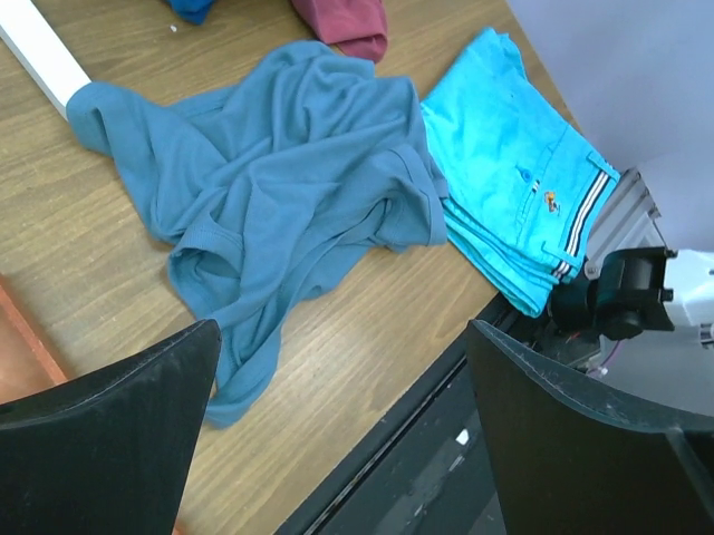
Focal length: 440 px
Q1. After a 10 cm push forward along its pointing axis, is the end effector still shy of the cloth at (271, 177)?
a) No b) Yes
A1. b)

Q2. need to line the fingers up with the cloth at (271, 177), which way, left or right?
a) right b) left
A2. b)

